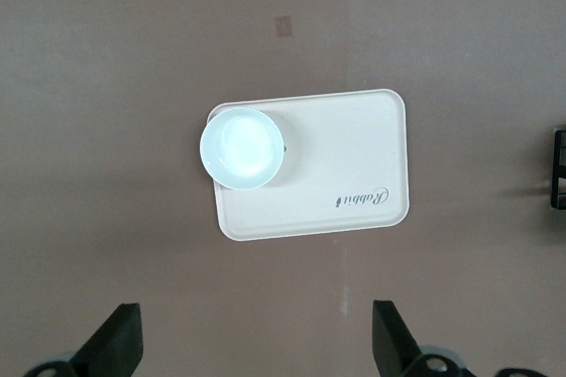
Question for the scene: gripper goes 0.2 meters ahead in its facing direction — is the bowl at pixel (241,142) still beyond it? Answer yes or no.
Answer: yes
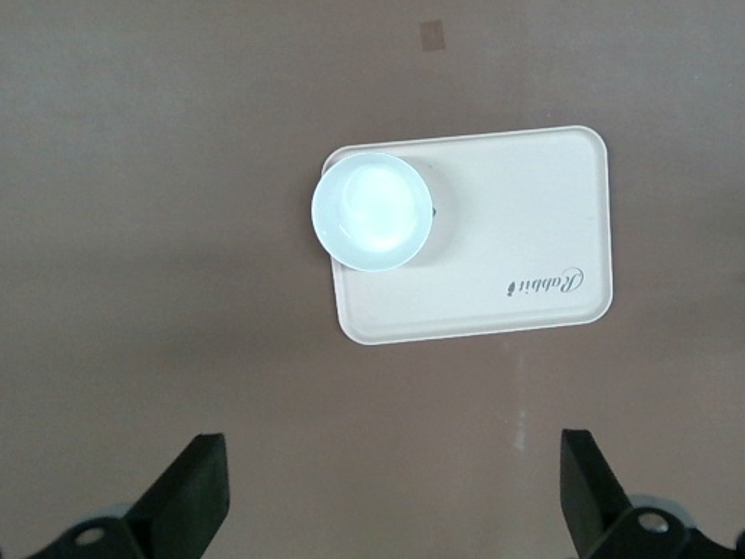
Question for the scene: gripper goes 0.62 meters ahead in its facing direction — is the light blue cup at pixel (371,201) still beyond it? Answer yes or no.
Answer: no
